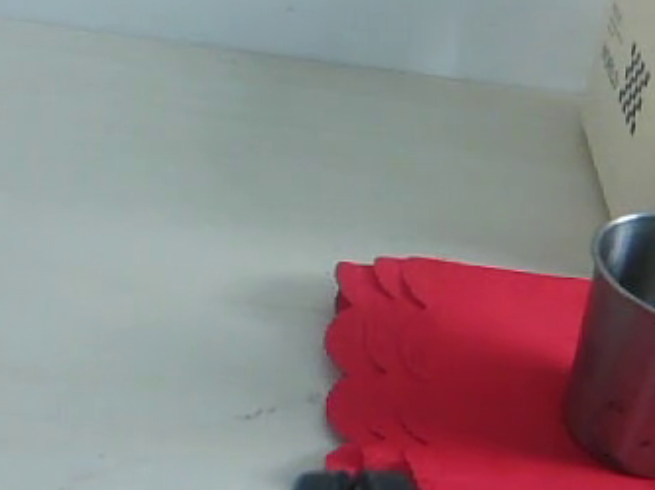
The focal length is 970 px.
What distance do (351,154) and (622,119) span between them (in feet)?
0.494

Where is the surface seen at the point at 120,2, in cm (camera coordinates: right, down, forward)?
(-13.7, -16.0, 65.7)

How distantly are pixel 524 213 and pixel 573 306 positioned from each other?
10.0cm

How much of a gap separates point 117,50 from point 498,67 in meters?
0.256

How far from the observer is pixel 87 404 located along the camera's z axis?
364 mm

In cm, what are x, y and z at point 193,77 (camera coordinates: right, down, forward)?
(-8.5, -10.6, 62.1)

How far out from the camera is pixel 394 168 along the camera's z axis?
21.70 inches

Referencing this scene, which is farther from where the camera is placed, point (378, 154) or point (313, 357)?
point (378, 154)

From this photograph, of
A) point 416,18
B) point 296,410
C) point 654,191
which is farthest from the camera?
point 416,18

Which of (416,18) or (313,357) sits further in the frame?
(416,18)

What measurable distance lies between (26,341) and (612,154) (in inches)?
12.47

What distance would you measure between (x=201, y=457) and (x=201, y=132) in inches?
10.15

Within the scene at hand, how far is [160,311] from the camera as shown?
0.416 m

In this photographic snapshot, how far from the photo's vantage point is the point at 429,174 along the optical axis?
0.549 metres

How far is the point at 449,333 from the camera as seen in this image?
0.412m

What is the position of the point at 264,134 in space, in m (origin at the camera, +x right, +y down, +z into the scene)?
(-0.037, -0.064, 0.568)

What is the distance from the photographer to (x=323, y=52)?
66.9cm

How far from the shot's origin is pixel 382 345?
0.401 metres

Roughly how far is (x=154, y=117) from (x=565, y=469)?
0.329m

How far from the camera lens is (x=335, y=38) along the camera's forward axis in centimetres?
66.3

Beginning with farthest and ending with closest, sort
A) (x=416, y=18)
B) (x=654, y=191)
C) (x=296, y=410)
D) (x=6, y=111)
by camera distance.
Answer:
(x=416, y=18), (x=6, y=111), (x=654, y=191), (x=296, y=410)

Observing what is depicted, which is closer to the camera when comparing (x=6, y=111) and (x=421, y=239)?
(x=421, y=239)

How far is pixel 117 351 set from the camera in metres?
0.392
